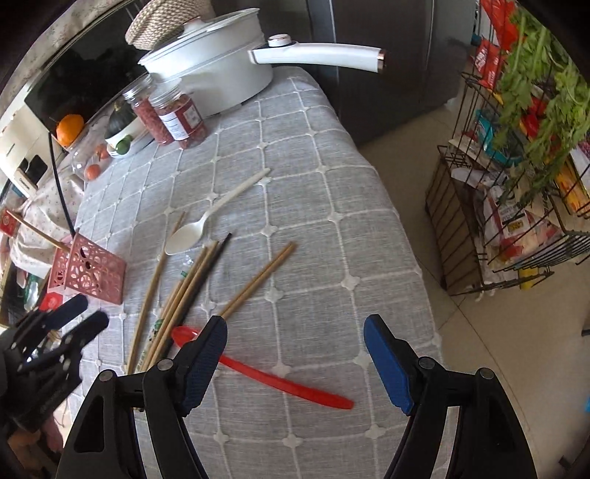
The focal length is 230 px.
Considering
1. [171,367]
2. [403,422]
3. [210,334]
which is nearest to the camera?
[171,367]

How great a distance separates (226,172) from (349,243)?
19.0cm

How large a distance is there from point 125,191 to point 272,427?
1.416ft

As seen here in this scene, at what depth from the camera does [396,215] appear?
0.733 ft

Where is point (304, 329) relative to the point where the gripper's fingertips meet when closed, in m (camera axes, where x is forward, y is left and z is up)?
(0.064, -0.006, -0.025)

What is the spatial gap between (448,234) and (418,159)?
342 millimetres

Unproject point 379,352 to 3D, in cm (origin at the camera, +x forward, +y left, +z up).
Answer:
(9.0, -3.7, -4.1)

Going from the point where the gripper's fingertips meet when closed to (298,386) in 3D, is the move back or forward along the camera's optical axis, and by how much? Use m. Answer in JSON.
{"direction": "forward", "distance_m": 0.043}

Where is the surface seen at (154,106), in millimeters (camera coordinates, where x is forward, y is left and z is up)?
(231, 212, 227)

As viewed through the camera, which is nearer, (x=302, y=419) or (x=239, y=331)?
(x=302, y=419)

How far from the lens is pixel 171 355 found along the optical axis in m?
0.203

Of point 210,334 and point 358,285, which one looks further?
point 358,285

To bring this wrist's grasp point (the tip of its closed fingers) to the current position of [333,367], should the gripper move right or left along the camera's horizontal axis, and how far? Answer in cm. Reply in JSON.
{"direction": "right", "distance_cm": 3.0}

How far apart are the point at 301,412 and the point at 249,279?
0.136 m

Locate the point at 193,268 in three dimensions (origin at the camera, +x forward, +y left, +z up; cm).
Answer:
(23.2, 11.4, -1.0)

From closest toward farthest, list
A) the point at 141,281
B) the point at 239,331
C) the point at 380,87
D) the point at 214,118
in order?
the point at 239,331, the point at 141,281, the point at 214,118, the point at 380,87

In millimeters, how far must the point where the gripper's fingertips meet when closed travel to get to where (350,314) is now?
77

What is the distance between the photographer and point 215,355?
0.305 feet

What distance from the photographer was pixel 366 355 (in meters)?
0.173

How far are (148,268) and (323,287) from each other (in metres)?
0.223

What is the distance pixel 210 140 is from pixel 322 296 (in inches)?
11.91

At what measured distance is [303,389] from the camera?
16.9cm

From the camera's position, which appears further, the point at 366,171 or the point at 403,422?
the point at 366,171

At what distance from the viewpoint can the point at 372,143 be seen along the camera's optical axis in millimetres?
639

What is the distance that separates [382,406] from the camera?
5.99 inches

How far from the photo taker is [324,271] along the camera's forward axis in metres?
0.210

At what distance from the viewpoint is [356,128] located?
540 millimetres
